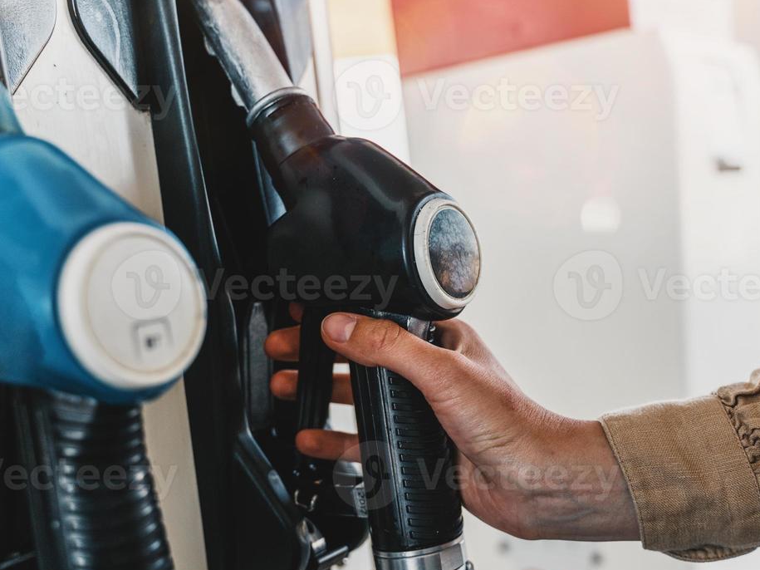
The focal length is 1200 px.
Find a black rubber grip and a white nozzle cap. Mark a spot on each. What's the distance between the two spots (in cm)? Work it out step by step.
Black rubber grip: pixel (404, 459), depth ~ 62.1 cm
White nozzle cap: pixel (131, 305), depth ~ 43.3 cm
Difference in the image plane ~ 12.3 cm
Depth difference = 62.1 - 43.3 = 18.8 cm
Straight-line distance = sqrt(difference in the image plane**2 + depth difference**2) = sqrt(12.3**2 + 18.8**2) = 22.5 cm
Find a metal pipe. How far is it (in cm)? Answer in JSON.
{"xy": [232, 35], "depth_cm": 62.7}
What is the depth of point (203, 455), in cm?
63.5
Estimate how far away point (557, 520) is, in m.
0.785
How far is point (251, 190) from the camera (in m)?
0.665
